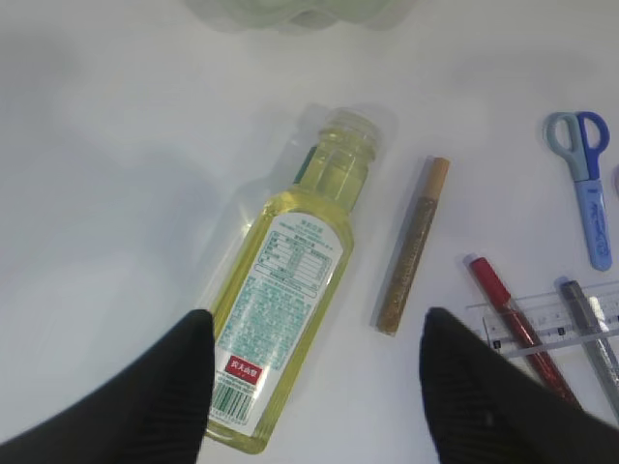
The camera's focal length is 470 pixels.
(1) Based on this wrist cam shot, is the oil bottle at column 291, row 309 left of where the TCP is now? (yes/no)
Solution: yes
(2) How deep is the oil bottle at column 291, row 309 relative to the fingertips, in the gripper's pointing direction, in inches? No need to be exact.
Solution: 5 inches
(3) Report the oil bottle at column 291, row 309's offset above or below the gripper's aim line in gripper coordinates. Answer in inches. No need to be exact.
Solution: down by 3 inches
